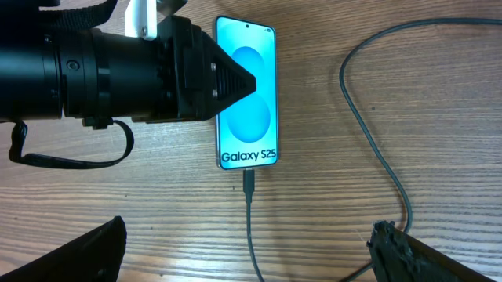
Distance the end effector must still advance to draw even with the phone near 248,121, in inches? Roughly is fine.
7 inches or so.
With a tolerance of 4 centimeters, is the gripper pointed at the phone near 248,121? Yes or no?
yes
